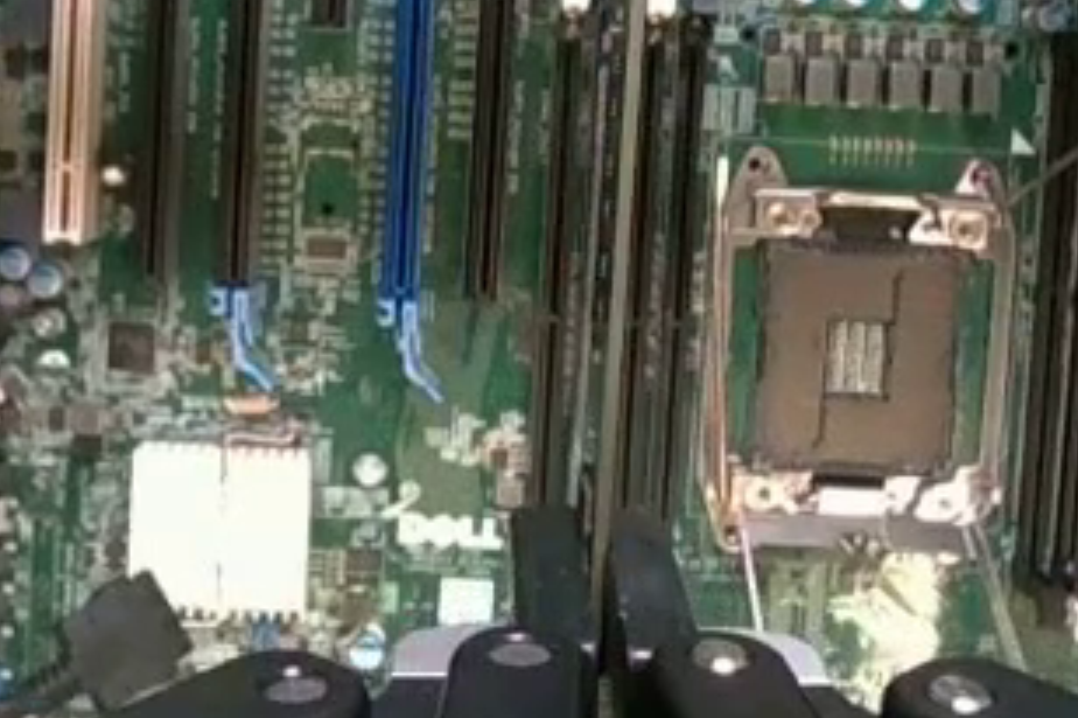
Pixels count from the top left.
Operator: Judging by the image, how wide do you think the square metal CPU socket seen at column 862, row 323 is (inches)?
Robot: 1.9 in
